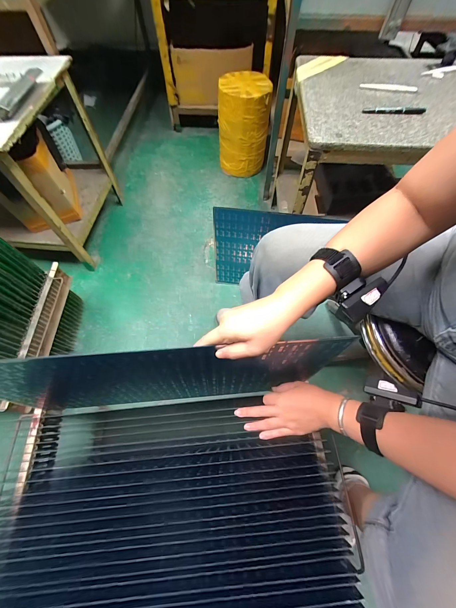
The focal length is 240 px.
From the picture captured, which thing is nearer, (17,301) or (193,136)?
(17,301)

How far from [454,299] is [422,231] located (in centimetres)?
13.2

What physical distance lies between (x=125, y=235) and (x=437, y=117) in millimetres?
1036

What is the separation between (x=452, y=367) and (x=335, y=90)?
67.4cm

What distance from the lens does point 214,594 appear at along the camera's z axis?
365 millimetres

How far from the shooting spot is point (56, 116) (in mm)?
1045

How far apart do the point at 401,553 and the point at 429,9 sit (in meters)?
1.120

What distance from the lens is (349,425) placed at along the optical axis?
1.198 feet

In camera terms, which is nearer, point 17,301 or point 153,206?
point 17,301

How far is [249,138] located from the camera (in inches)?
41.55

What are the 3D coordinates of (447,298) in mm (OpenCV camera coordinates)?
(326, -8, 363)

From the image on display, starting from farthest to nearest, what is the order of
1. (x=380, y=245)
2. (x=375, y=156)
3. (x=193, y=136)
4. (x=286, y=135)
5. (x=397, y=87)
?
(x=193, y=136)
(x=286, y=135)
(x=397, y=87)
(x=375, y=156)
(x=380, y=245)

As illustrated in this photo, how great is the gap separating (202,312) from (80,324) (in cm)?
43.4

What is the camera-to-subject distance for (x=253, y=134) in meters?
1.049

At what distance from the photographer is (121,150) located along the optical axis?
1.340m

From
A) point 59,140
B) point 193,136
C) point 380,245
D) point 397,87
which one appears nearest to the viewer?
point 380,245

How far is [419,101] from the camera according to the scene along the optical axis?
58.0cm

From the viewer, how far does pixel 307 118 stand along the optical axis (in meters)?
0.543

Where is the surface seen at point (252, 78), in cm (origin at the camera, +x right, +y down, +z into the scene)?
(9.9, -89.7, 97.6)

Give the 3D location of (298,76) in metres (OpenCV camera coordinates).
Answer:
(0.187, -0.600, 0.647)

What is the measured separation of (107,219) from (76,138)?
449mm

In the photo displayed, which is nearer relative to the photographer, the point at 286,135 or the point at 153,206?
the point at 286,135

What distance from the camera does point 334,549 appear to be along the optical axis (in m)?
0.469
